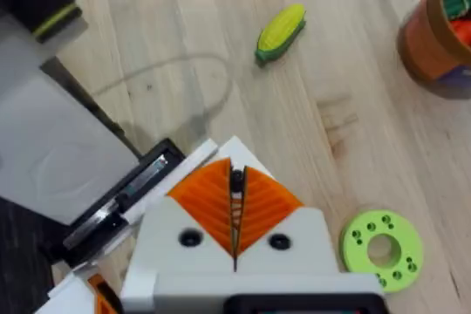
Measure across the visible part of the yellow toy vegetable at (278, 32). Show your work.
Physical size ≈ 3.6 cm
Opposite edges: (268, 24), (290, 43)
Size in pixels = √((290 − 268)² + (43 − 24)²) = 29 px
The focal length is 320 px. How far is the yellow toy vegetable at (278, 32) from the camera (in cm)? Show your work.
Depth = focal length × physical size / size in pixels = 320 × 3.6 / 29 = 39.7 cm
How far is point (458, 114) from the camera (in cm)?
40.4
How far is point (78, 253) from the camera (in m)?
0.195
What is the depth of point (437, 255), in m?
0.375
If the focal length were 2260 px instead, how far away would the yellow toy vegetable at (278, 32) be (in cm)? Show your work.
Depth = focal length × physical size / size in pixels = 2260 × 3.6 / 29 = 280.6 cm
